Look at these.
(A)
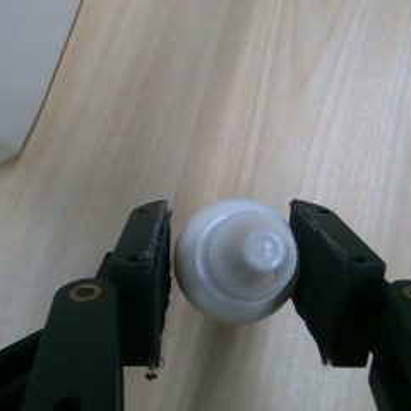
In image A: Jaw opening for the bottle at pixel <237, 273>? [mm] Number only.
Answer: 29
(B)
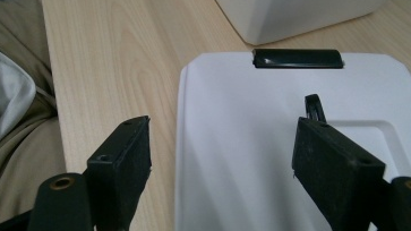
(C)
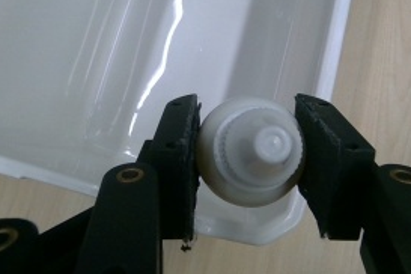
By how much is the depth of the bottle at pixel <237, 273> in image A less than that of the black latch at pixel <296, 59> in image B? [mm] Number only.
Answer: 99
